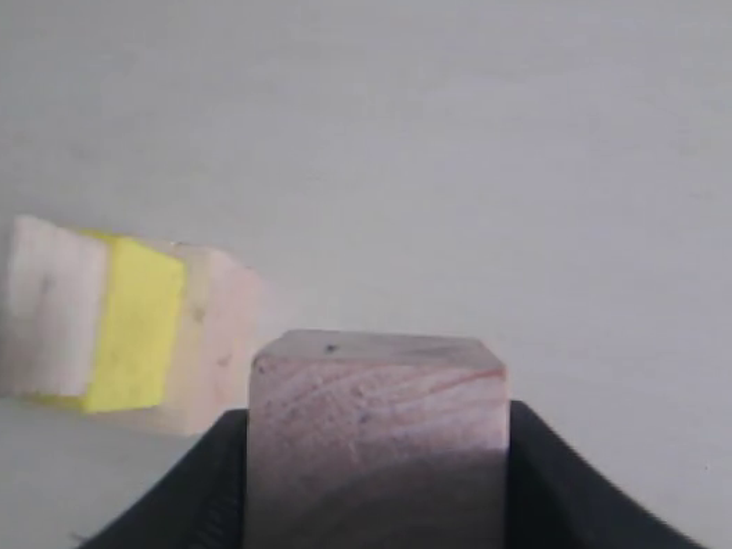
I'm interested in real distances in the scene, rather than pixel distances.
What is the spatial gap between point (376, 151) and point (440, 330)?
10.3 centimetres

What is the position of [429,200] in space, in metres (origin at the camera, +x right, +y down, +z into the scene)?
(0.034, -0.040, 0.364)

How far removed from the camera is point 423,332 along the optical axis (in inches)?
13.94

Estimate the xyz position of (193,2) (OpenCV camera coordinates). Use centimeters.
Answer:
(-9.9, -15.6, 39.3)

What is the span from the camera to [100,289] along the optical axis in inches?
8.61

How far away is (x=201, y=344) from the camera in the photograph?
0.285 meters

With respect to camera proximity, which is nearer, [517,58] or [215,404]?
[215,404]

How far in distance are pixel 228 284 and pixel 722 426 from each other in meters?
0.246

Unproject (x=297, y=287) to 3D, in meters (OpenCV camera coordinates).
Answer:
(-0.037, 0.007, 0.364)

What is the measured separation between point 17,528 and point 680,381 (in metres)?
0.344

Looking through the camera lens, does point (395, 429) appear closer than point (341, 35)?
Yes

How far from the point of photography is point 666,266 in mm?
347

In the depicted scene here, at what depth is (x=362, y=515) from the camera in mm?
82

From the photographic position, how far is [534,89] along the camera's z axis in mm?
367

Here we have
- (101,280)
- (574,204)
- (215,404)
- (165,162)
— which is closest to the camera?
(101,280)

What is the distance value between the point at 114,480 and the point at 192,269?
0.470 feet

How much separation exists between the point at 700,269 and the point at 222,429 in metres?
0.305

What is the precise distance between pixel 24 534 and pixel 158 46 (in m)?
0.273

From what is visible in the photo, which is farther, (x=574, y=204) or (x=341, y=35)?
(x=341, y=35)

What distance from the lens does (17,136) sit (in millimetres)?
387

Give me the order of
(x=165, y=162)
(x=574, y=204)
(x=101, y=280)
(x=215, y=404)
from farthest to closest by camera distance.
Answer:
(x=165, y=162)
(x=574, y=204)
(x=215, y=404)
(x=101, y=280)

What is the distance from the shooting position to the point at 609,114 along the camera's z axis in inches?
14.20

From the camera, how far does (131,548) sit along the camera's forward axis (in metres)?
0.075
